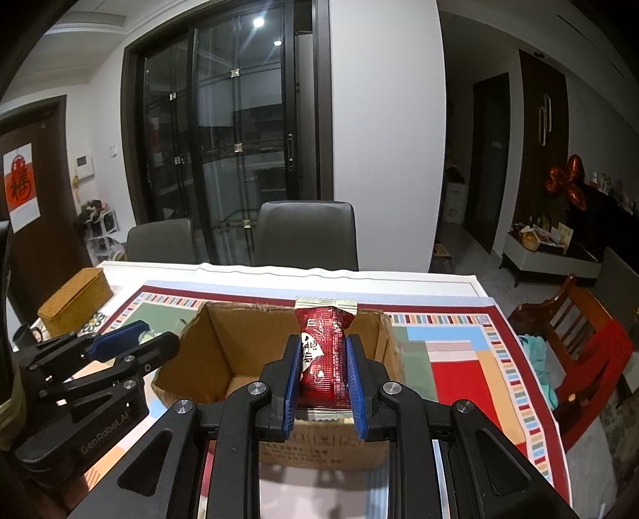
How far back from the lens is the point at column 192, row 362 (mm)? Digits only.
251
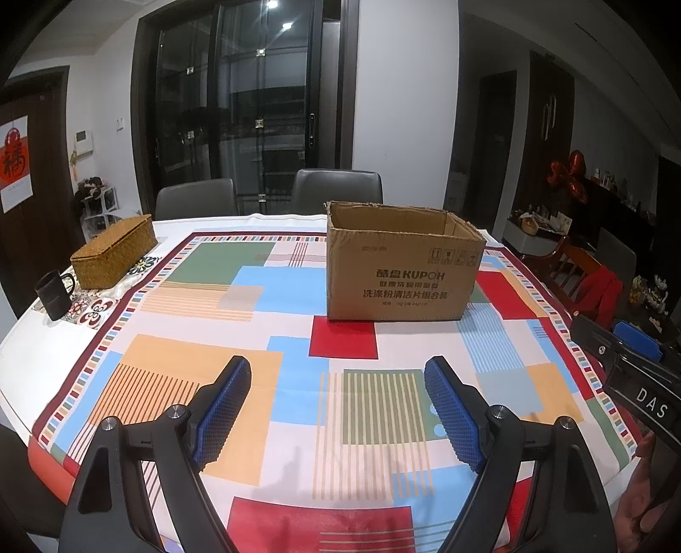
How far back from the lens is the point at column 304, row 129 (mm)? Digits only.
1355
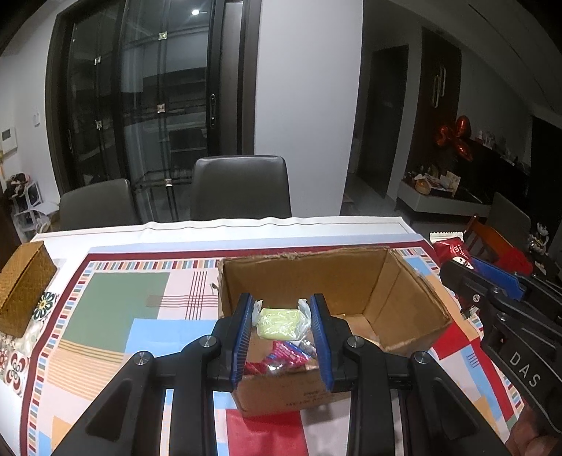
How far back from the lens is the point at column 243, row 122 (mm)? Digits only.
1152
